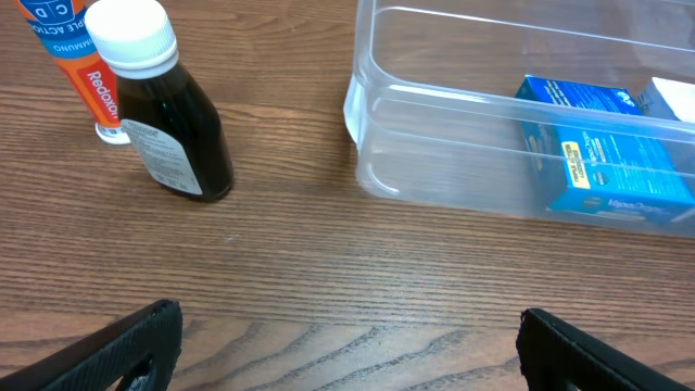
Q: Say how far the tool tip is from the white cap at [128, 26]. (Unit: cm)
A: 13.7
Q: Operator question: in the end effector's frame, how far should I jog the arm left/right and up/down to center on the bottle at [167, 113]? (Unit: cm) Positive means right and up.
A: [-8.4, 3.5]
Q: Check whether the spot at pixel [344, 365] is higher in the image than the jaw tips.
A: no
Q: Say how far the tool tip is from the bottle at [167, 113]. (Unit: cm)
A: 12.9
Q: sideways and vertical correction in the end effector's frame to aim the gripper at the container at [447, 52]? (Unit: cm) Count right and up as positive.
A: [9.4, 4.8]
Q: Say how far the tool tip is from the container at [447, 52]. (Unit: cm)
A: 31.0
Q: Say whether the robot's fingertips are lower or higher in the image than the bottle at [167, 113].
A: lower
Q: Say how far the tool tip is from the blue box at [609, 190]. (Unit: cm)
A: 18.5
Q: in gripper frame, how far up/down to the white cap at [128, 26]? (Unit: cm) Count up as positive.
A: 7.2
